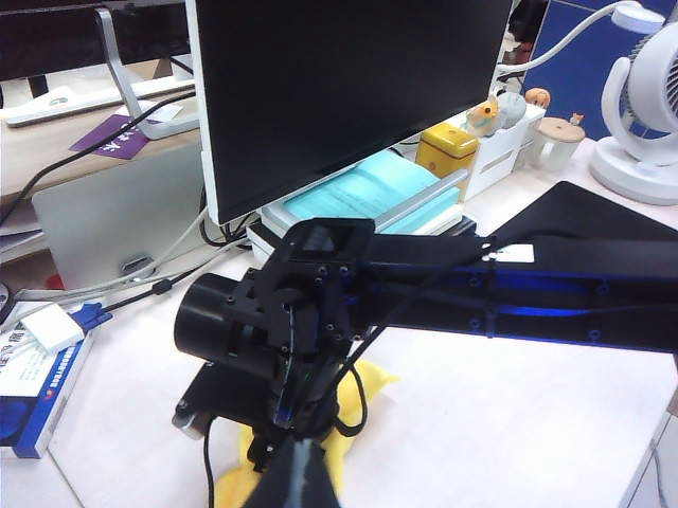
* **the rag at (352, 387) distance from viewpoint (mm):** 514
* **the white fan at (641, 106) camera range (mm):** 823
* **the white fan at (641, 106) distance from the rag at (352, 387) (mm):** 706
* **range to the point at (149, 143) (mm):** 619
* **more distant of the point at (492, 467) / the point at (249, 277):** point at (492, 467)
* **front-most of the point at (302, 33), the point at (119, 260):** point at (302, 33)
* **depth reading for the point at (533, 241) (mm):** 266
